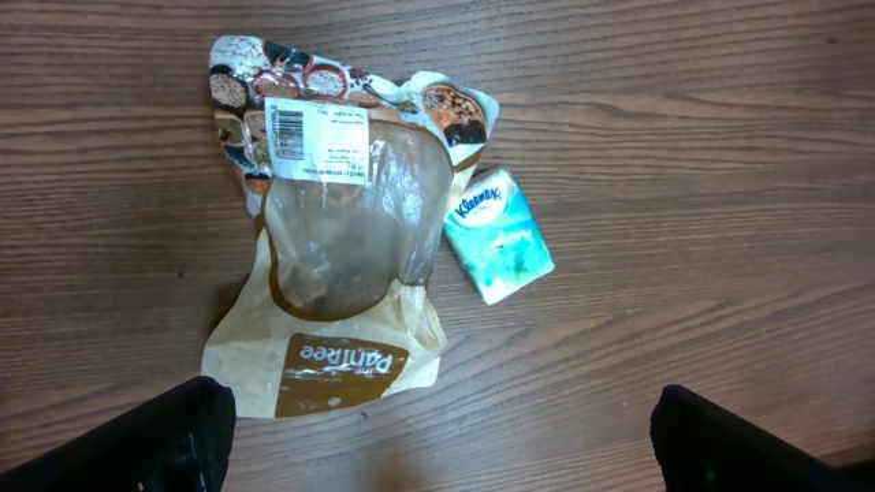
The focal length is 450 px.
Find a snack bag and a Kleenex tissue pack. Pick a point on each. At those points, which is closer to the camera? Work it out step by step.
Snack bag: at (353, 148), depth ≈ 22.1 cm
Kleenex tissue pack: at (490, 227), depth ≈ 27.3 cm
Comparison: 22.1 < 27.3
Closer: snack bag
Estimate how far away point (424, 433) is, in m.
0.336
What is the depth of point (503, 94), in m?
0.284
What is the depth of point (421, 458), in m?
0.342
